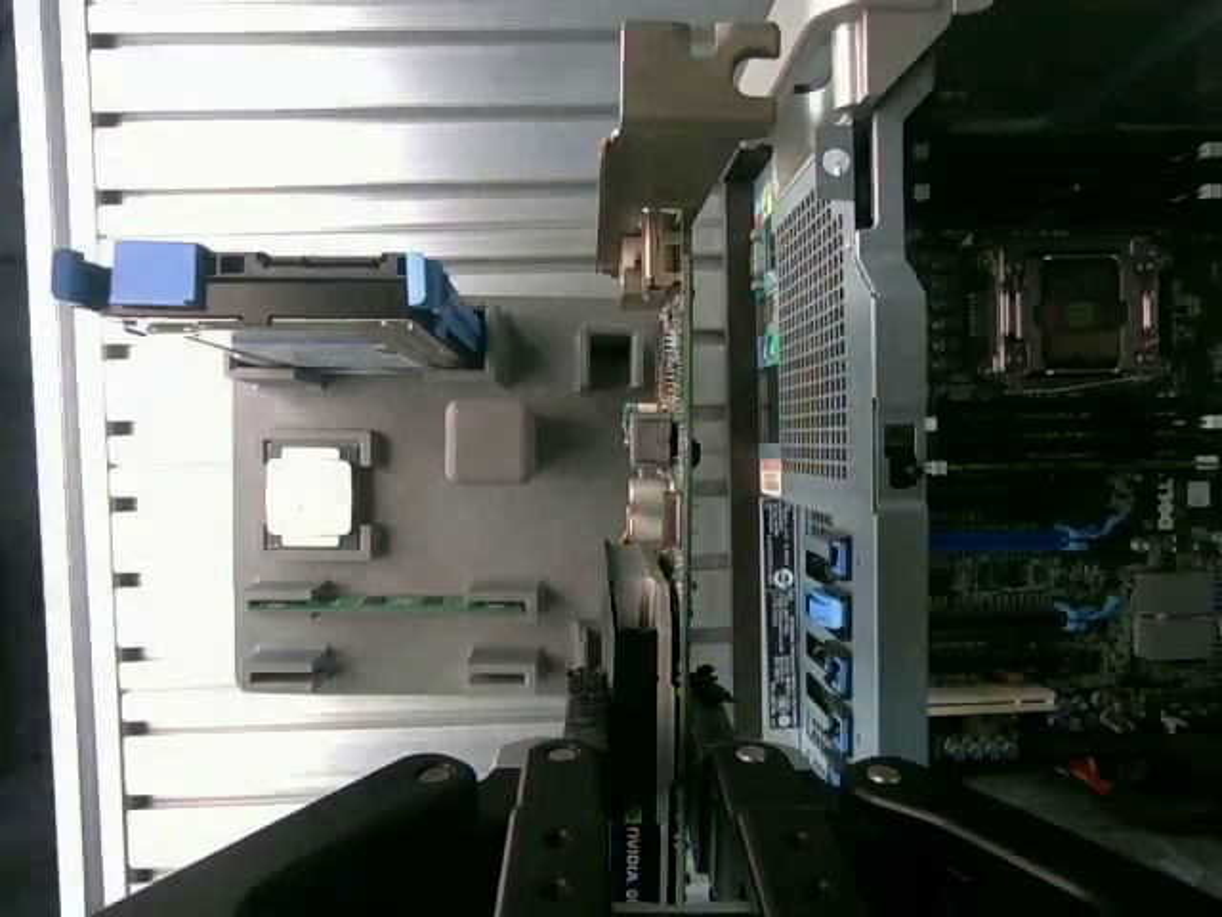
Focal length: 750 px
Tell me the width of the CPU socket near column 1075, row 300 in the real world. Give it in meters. Approximately 0.086 m.
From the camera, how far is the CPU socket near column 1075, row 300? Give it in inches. Approximately 15.0 in.
